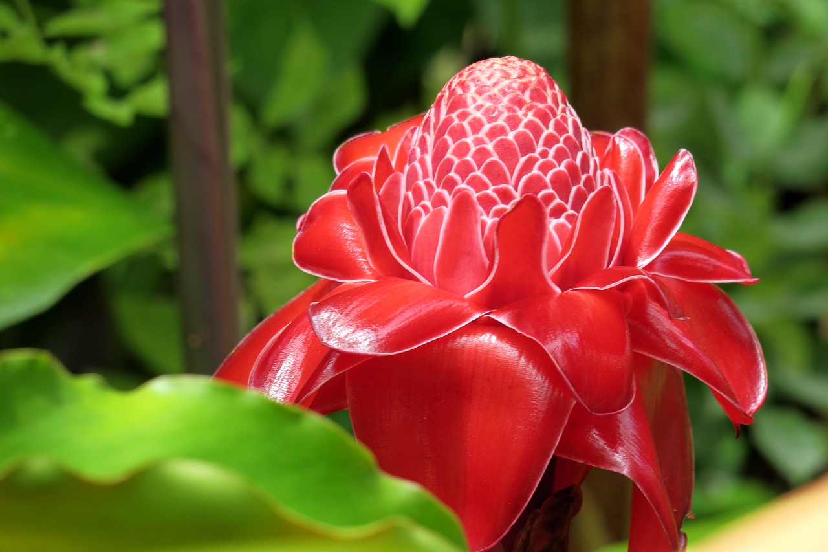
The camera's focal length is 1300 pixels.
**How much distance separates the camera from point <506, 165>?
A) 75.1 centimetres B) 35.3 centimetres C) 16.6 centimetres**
B

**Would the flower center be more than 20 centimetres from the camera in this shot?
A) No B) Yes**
B

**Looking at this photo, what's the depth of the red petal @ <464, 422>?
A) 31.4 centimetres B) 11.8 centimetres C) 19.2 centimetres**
A

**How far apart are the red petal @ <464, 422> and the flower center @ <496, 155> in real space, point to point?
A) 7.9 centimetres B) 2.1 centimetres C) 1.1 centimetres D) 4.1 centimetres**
A

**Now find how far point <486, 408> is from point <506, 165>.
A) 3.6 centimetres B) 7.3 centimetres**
B

